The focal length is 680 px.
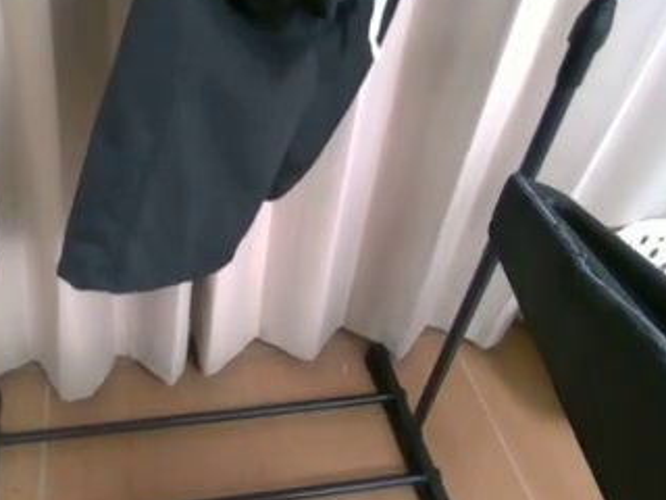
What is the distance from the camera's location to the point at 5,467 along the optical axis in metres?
1.11

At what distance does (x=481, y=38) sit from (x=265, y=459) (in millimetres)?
779

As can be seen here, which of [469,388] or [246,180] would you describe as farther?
[469,388]

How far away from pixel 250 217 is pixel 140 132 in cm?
20.5

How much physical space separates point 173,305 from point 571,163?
682 millimetres

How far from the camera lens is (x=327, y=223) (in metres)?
1.11

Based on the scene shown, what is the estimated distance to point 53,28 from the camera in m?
0.72

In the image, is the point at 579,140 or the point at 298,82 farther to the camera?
the point at 579,140

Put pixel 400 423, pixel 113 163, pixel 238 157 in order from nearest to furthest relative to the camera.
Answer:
pixel 113 163 → pixel 238 157 → pixel 400 423

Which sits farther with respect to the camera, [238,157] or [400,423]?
[400,423]

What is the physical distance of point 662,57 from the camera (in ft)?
3.65

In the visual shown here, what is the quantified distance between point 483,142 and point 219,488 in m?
0.72

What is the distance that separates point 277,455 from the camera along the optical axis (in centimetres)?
123.8

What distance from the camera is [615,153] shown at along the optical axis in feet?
4.11

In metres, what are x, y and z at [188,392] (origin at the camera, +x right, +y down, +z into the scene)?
(-0.280, 0.275, 1.288)

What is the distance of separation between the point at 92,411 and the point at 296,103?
833 millimetres

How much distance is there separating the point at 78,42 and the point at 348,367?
879mm

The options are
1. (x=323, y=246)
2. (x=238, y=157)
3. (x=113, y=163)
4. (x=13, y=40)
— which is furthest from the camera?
(x=323, y=246)

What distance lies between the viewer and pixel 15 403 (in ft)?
3.90

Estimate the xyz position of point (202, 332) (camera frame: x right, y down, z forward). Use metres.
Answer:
(-0.235, 0.147, 1.200)

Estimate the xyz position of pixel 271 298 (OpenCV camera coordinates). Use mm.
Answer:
(-120, 92, 1285)

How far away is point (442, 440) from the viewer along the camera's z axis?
1.34m

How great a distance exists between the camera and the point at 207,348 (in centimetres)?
122.9
